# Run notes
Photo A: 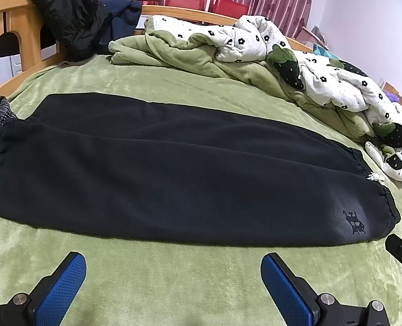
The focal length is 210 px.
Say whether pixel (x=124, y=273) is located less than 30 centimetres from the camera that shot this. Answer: Yes
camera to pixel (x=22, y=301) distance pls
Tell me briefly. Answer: Approximately 4.6 centimetres.
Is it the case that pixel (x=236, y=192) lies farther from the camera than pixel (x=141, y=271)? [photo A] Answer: Yes
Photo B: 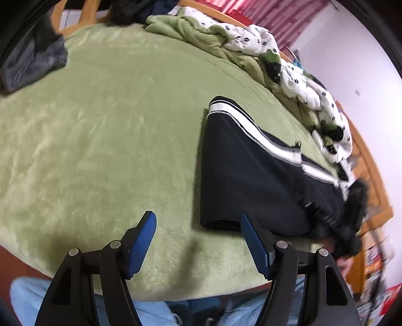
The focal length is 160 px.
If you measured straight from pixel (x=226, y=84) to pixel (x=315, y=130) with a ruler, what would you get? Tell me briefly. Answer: Roughly 73.4 centimetres in a straight line.
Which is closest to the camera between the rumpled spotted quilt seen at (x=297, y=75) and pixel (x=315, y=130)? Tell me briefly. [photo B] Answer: The rumpled spotted quilt seen at (x=297, y=75), by the look of it.
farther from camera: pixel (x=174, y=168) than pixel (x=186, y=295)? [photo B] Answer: Yes
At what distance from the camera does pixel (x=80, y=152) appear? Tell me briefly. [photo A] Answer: The depth is 29.5 centimetres.
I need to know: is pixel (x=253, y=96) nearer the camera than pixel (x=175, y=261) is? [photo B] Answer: No
